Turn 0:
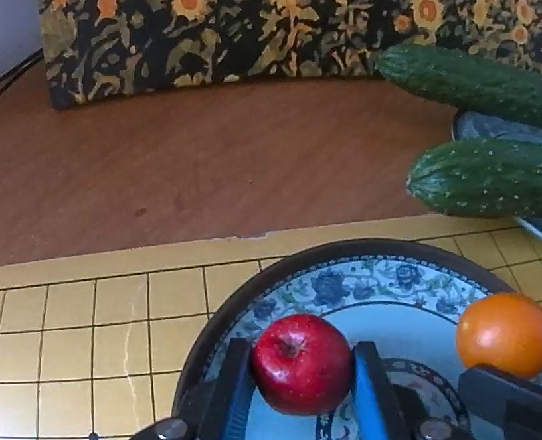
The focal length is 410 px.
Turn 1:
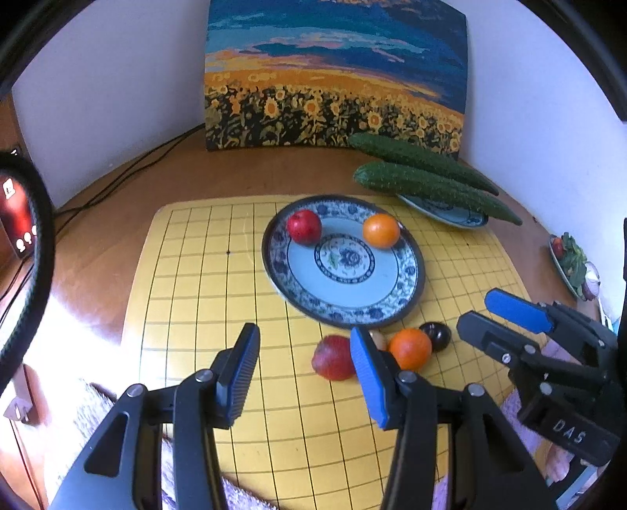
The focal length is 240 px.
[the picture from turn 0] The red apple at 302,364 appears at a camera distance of 0.103 m.
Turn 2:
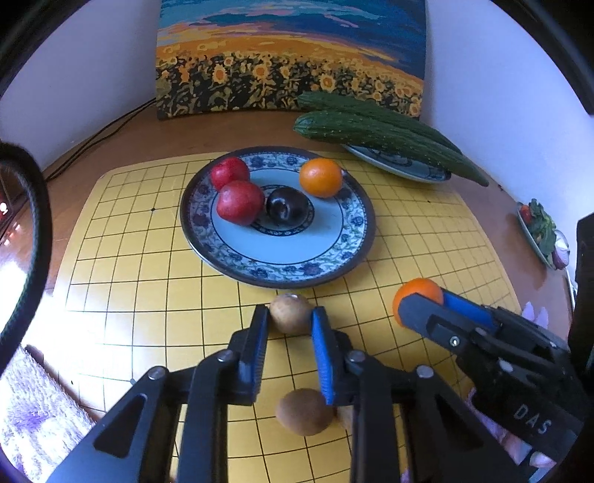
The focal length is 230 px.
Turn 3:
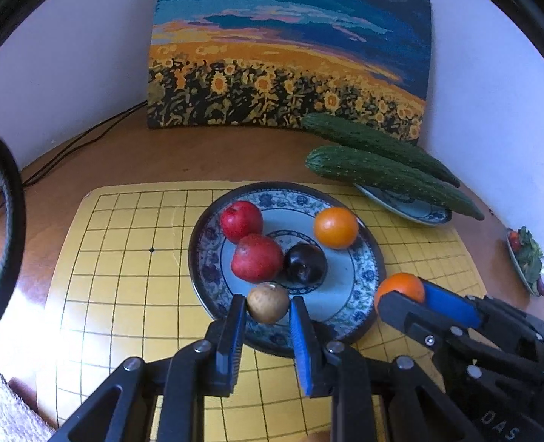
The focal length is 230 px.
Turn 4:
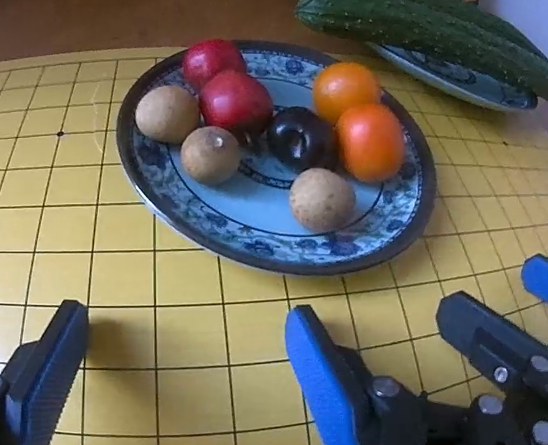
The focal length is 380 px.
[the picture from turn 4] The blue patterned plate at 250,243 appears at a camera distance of 0.138 m.
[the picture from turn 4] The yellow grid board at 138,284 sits 0.127 m from the camera.
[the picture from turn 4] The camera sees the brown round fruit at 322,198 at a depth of 0.135 m.
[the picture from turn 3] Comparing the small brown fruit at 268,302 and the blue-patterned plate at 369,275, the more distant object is the blue-patterned plate.
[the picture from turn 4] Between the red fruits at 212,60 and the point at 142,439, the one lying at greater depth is the red fruits at 212,60.
